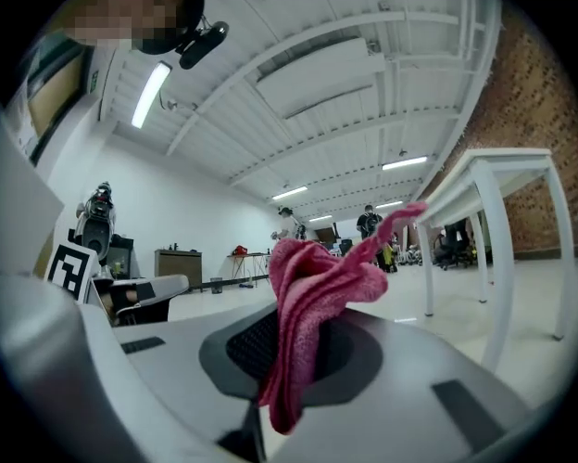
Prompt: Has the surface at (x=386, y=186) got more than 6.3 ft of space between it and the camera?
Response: Yep

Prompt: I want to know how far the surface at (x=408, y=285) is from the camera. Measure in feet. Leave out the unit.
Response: 5.0

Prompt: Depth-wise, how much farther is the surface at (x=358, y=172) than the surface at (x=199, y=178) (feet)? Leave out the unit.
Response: 2.1

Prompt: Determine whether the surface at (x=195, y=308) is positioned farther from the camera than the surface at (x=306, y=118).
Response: Nope

